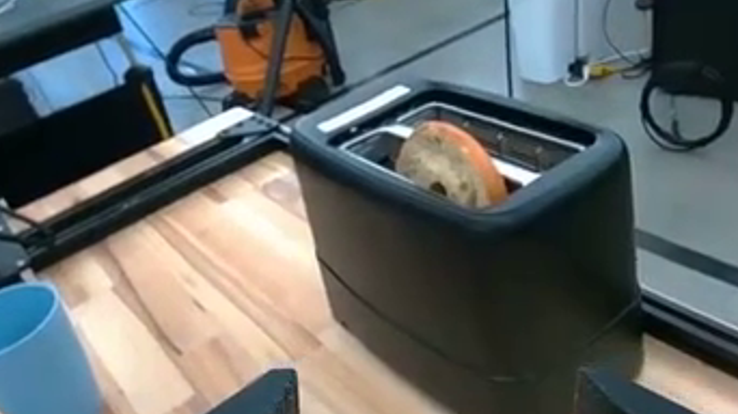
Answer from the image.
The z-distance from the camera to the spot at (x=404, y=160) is 41.8 cm.
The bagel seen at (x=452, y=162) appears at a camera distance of 38.2 cm.
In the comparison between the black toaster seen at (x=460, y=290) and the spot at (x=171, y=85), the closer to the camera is the black toaster seen at (x=460, y=290).
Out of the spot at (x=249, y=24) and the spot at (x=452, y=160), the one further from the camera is the spot at (x=249, y=24).
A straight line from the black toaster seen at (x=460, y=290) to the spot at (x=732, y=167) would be 201.3 cm long.
